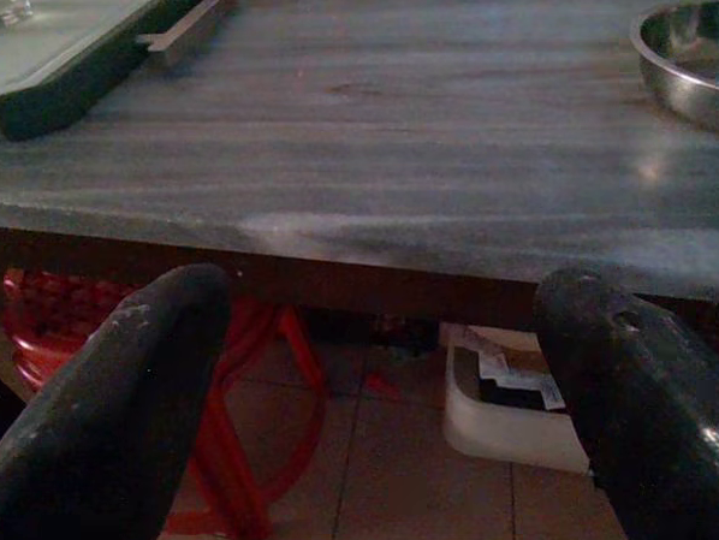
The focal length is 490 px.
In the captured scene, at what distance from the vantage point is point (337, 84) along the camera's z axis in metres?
0.254

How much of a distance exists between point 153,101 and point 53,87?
44mm

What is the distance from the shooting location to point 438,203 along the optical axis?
0.184 metres

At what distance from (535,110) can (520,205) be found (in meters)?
0.075

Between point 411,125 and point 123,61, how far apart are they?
16.7 cm

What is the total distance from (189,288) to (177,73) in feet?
0.733

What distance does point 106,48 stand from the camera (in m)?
0.254

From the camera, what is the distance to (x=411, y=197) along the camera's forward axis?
18.6cm

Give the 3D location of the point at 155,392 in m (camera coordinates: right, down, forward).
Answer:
(-0.028, 0.017, 0.066)

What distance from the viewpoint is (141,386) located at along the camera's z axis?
0.063 meters

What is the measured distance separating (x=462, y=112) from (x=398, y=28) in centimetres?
11.0

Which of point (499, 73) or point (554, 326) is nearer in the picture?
point (554, 326)

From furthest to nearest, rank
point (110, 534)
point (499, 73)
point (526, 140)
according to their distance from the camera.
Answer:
point (499, 73), point (526, 140), point (110, 534)

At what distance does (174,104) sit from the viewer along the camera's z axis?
0.794 ft

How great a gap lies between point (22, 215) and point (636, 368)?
8.41 inches

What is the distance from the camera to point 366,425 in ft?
2.853

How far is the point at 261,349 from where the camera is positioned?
0.550 m

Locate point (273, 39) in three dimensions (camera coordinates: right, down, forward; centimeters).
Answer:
(-5.3, -14.2, 29.6)

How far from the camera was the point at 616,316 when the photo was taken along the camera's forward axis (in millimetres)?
78

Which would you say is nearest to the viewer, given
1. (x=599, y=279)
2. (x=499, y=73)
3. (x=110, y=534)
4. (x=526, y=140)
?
(x=110, y=534)

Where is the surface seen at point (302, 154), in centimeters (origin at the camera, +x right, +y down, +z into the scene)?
(-2.5, -4.9, 20.8)

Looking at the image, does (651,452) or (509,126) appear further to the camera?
(509,126)
